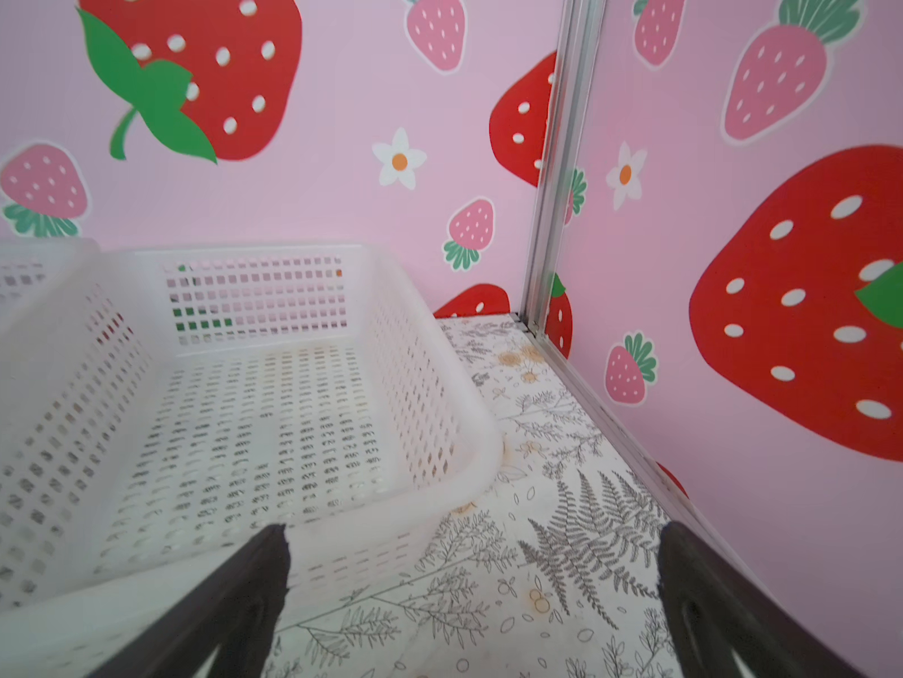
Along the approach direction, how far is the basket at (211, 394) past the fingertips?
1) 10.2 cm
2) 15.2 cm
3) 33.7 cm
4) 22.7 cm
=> 4
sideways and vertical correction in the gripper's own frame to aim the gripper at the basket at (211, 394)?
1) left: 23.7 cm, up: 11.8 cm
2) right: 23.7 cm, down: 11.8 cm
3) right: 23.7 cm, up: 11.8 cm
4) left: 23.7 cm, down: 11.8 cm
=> 4
